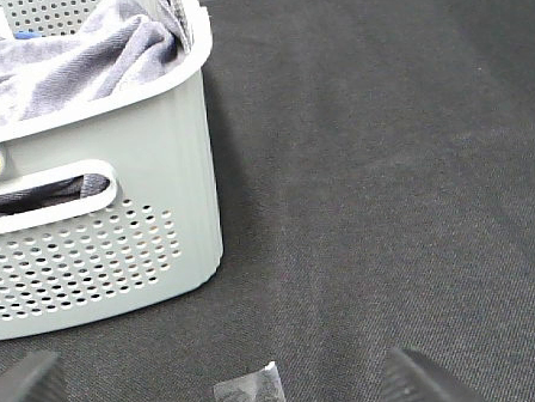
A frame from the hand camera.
[request] If the basket at <81, 250> were shoved to the left across the picture, would it head toward the edge or the middle?
[A] the edge [B] the middle
[reply] A
[request] Where should a highlight box go to cover the crumpled grey towel at <56, 65>, left or right?
[A] right [B] left
[reply] B
[request] Which way should the crumpled grey towel at <56, 65> slide to reach the nearer side edge of the photo, left or right?
[A] left [B] right
[reply] A
